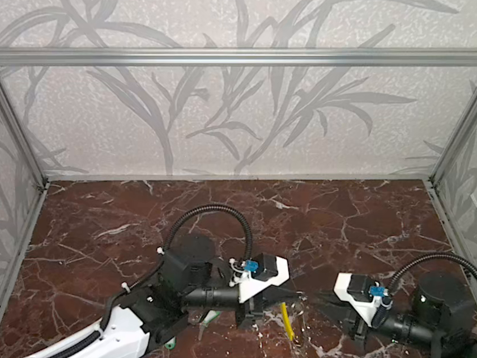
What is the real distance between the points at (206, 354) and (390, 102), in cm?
78.5
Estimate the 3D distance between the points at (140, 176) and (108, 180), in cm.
9.6
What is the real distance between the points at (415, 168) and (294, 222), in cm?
44.3
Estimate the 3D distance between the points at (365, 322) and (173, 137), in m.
0.757
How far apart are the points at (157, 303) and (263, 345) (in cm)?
40.7
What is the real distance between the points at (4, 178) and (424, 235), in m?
1.120
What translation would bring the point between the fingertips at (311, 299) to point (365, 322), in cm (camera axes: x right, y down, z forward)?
6.3, 1.9, -7.9
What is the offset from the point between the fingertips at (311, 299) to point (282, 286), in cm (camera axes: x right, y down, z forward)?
-6.5, -3.9, -10.4
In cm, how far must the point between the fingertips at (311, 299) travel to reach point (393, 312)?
13.0
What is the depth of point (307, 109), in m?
1.108
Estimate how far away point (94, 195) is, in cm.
119.8
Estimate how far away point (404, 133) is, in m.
1.175
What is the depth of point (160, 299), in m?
0.600
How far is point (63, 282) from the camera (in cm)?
101.9
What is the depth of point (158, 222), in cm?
113.8
